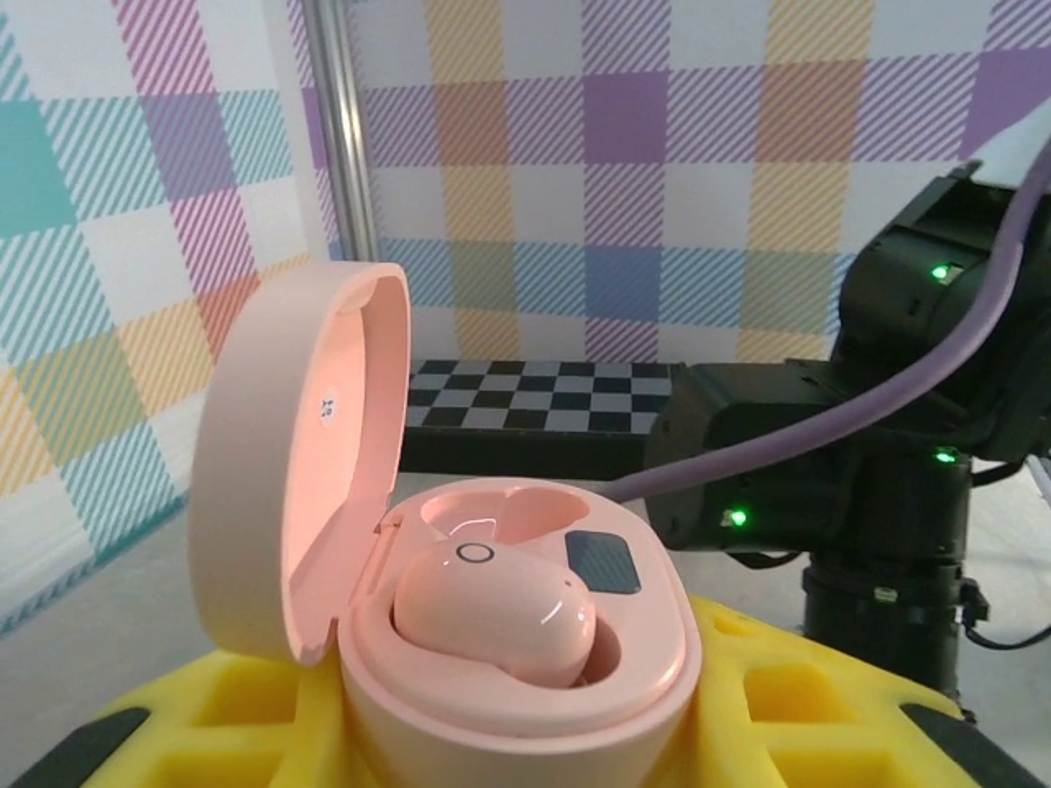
Which way would a fan aimed from the pink earbud at pixel 490,603 at the lid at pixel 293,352 push the air, left or right as seen by the camera?
Options: right | left
left
Sorting the image centre and the lid by x descending, which comes first, the object or the centre?
Options: the object | the centre
the centre
If you crop this photo a little at a time from the bottom edge, which of the pink earbud at pixel 490,603 or the lid gets cut off first?
Options: the pink earbud | the lid
the pink earbud
Rejecting the object shown higher in the frame, which of the lid or the pink earbud at pixel 490,603 would be chosen?
Options: the lid | the pink earbud
the pink earbud
